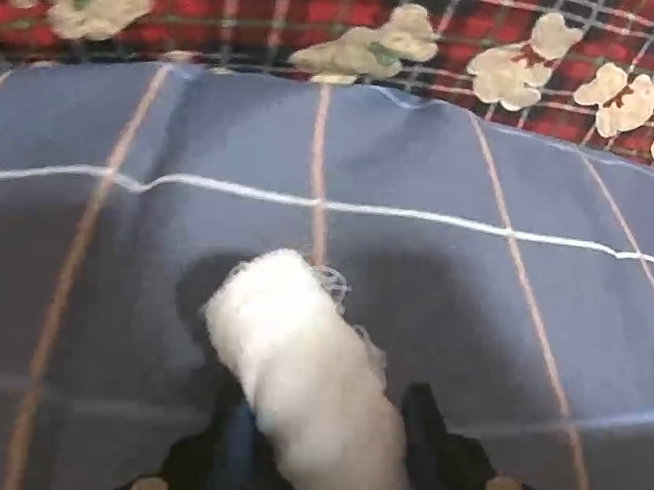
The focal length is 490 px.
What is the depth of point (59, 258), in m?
0.150
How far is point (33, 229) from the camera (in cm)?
15.5
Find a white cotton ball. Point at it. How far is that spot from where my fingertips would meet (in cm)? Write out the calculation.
Where the fingertips would meet: pixel (326, 402), depth: about 13.1 cm
White cotton ball: pixel (312, 383), depth: about 10.9 cm
Forward = object depth - fingertip depth = 10.9 - 13.1 = -2.2 cm
Right of the fingertips: about -0.3 cm
Down from the fingertips: about -1.0 cm
Total distance = sqrt(forward^2 + right^2 + down^2) = sqrt((-2.2)^2 + (-0.3)^2 + (-1.0)^2) = 2.4 cm
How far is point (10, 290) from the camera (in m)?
0.138
